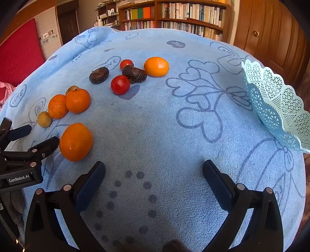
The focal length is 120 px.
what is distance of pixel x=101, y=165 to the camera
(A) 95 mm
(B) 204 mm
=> (A)
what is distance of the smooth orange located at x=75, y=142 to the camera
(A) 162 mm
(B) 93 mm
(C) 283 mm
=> (B)
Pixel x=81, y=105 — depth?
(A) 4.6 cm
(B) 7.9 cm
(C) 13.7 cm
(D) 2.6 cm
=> (C)
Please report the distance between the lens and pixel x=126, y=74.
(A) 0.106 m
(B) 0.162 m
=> (B)
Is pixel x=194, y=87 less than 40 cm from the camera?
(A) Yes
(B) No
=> (A)
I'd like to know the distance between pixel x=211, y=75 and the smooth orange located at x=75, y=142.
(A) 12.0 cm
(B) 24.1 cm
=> (B)
